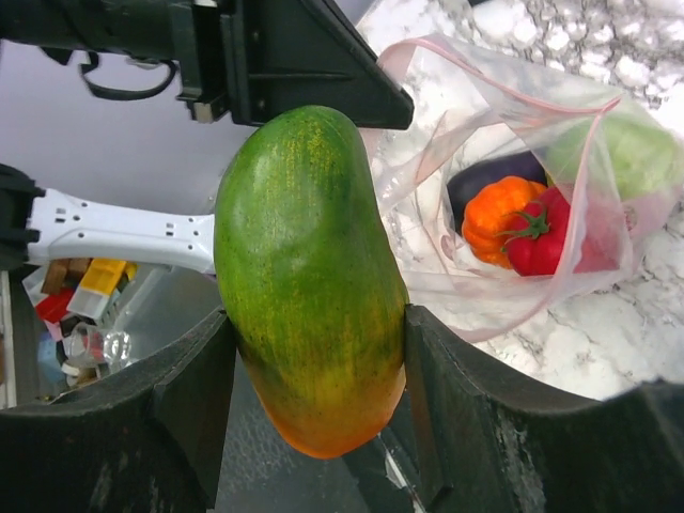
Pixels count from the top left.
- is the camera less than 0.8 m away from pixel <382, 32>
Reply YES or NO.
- YES
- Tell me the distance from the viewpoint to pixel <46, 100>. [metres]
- 0.572 m
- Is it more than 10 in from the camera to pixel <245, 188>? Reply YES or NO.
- NO
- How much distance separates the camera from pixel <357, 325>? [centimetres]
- 11.9 cm
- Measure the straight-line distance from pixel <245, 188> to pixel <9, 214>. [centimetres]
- 40.5 cm
